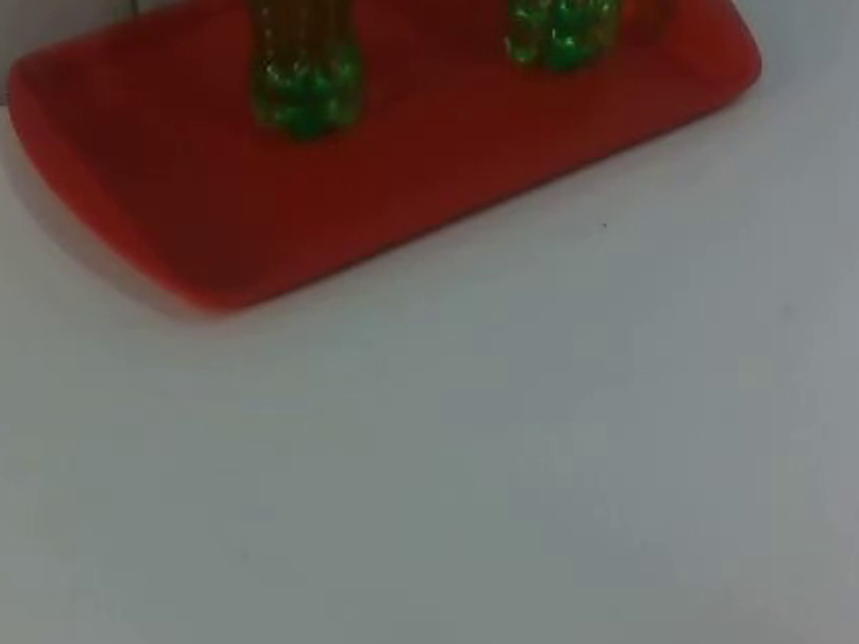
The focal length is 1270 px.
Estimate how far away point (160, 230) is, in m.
0.63
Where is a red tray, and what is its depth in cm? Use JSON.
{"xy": [237, 214], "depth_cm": 65.0}
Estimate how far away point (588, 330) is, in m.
0.58
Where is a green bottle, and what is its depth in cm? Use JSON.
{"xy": [561, 32], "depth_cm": 69.5}
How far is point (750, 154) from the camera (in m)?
0.66
